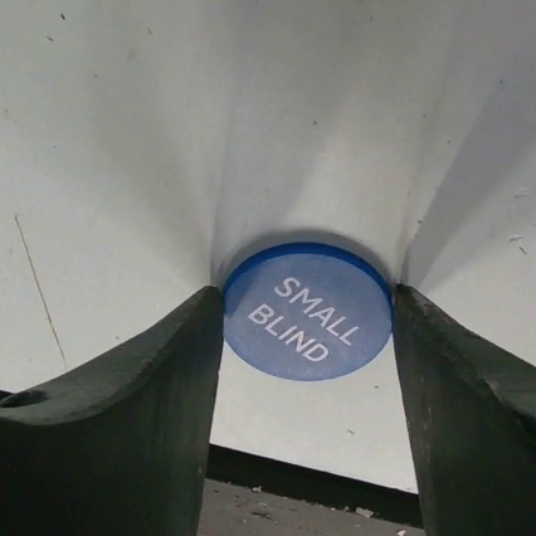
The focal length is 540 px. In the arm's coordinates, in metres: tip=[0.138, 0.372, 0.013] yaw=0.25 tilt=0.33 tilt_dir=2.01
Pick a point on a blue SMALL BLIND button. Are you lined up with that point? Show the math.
Blue SMALL BLIND button: pixel (306, 296)
Where the gripper would land: (307, 298)
Gap right in the picture ≈ 0.000 m
Gap up in the picture ≈ 0.003 m
Picture right, in the arm's axes = (cos(yaw), sin(yaw)) = (cos(0.25), sin(0.25)) = (0.969, 0.247)
Picture up, in the arm's axes = (-sin(yaw), cos(yaw)) = (-0.247, 0.969)
Move = gap right * picture right + gap up * picture up = 0.000 * (0.969, 0.247) + 0.003 * (-0.247, 0.969) = (-0.001, 0.003) m
New position = tip + move = (0.138, 0.372) + (-0.001, 0.003) = (0.137, 0.375) m
Distance to move = sqrt((-0.001)^2 + 0.003^2) = 0.003 m
Lined up (within 0.02 m)? 0.003 < 0.02, so yes
